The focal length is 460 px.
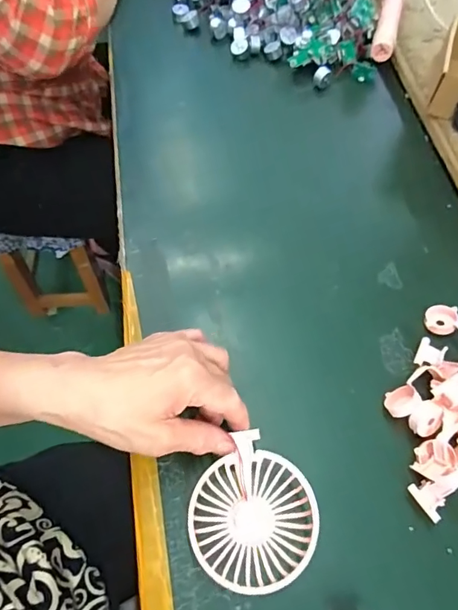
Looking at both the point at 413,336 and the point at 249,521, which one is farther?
the point at 413,336

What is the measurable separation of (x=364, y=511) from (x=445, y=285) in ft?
0.77

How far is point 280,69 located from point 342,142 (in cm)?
13.8

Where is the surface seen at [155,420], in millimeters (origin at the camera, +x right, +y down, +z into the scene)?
(-48, 76, 303)

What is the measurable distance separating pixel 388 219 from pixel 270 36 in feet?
1.01

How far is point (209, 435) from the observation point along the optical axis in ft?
1.08

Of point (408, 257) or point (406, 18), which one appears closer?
point (408, 257)

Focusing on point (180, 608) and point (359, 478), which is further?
point (359, 478)

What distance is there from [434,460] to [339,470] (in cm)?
7.4

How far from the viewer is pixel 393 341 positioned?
42.1 cm

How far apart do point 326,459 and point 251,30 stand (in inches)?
21.96

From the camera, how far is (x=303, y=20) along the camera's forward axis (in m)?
0.63

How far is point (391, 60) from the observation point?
1.985 ft

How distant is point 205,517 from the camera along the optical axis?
1.116 feet

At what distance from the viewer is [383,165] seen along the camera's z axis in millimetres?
554

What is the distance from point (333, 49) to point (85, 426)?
57.2cm

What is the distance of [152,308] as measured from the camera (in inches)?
17.32

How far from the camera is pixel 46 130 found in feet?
2.38

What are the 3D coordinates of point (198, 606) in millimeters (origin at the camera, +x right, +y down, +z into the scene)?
(-21, 209, 318)

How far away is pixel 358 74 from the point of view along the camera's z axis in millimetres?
604

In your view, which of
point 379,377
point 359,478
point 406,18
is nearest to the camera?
point 359,478

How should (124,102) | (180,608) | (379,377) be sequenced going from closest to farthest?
(180,608), (379,377), (124,102)

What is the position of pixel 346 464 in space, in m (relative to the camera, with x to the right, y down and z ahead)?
(0.096, 0.130, 0.371)
